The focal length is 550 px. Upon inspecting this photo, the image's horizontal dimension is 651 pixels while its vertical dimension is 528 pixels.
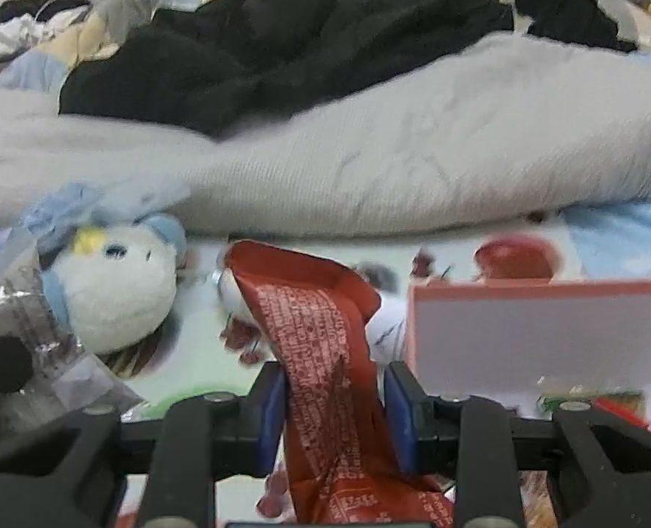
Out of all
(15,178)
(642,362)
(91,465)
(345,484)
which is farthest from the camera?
(15,178)

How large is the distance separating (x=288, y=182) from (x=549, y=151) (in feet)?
0.975

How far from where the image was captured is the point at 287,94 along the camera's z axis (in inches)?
28.06

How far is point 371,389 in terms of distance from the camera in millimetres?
139

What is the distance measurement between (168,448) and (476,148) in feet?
1.932

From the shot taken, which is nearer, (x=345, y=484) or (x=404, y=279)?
(x=345, y=484)

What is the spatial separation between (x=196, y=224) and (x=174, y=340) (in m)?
0.162

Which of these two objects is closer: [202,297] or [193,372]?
[193,372]

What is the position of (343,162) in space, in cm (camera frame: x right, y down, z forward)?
(2.1, -11.6, 61.7)

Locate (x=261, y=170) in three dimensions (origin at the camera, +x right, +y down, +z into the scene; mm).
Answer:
(-72, -103, 601)

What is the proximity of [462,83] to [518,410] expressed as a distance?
0.492 metres

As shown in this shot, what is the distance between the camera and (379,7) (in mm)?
846

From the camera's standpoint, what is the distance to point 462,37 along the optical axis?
2.628 ft

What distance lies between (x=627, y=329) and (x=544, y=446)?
353mm

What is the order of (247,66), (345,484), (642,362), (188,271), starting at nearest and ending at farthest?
(345,484)
(642,362)
(188,271)
(247,66)

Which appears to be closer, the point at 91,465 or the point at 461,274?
the point at 91,465

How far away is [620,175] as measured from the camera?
584mm

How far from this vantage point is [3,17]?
60.81 inches

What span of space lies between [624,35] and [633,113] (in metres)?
0.880

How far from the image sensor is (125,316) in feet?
1.466

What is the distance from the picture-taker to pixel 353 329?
0.472 feet

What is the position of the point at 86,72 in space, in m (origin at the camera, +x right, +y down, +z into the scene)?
(-0.400, -0.318, 0.815)

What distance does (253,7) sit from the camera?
815mm
